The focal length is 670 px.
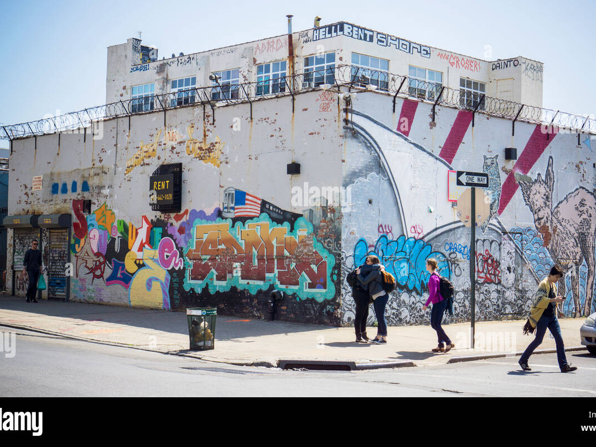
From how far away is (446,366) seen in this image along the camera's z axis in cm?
1146

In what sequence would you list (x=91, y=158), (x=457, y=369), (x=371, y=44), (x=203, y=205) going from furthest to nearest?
(x=371, y=44), (x=91, y=158), (x=203, y=205), (x=457, y=369)

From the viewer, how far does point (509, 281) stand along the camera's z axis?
1978cm

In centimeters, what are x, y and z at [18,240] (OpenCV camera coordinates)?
(-1028, 63, 2492)

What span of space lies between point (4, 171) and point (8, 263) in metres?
5.13

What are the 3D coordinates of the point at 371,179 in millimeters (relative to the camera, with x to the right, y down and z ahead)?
(1857, -1104, 16727)

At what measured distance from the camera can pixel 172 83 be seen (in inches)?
1763

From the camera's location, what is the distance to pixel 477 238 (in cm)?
1893

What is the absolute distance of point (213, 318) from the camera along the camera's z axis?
41.8 ft

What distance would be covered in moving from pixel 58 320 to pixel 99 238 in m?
5.64

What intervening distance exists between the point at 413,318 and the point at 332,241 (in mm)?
3175

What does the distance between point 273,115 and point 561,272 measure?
9.35m

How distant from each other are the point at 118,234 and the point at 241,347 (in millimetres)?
10149

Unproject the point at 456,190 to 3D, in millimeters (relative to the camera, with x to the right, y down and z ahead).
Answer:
(4485, -940, 18699)

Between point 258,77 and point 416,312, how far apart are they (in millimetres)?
25698

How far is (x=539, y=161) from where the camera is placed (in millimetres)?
20717

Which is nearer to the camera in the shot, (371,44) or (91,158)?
(91,158)

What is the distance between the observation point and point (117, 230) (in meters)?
21.9

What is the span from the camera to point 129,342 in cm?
1364

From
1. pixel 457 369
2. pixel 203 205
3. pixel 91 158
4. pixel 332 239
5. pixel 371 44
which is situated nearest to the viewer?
pixel 457 369

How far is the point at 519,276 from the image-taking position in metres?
20.0

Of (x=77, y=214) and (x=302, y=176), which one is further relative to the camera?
(x=77, y=214)

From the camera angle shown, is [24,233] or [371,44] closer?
[24,233]
